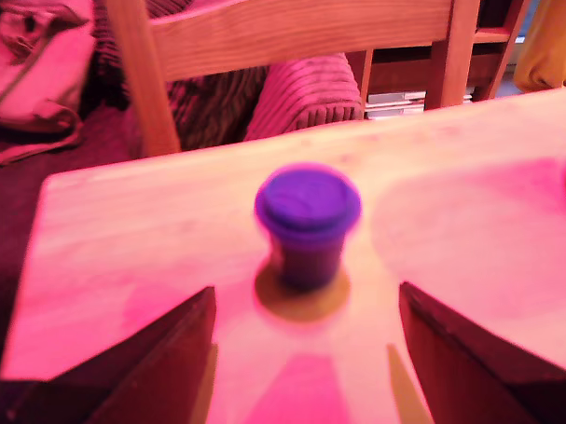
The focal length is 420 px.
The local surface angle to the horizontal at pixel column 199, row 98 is 88 deg.
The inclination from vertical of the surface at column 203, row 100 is 2 deg.
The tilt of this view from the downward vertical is 45 deg.
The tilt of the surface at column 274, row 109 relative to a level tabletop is 55 deg.
